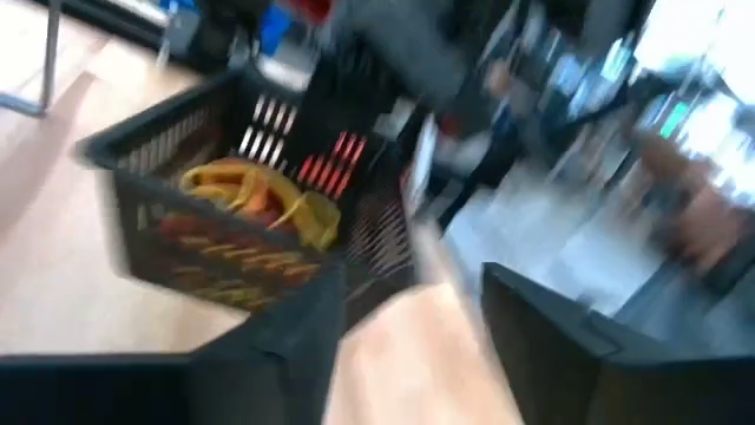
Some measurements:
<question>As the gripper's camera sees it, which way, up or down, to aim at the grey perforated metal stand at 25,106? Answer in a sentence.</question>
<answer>Move up in the image.</answer>
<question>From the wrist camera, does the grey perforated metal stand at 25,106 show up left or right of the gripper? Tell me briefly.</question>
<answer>From what I can see, left.</answer>
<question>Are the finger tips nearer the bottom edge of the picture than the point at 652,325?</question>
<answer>No.</answer>
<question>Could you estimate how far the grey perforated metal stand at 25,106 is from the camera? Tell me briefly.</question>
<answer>33.8 cm or so.</answer>
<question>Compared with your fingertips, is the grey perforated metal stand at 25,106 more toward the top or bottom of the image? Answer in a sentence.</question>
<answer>The grey perforated metal stand at 25,106 is nearer the top of the image than the fingertips.</answer>
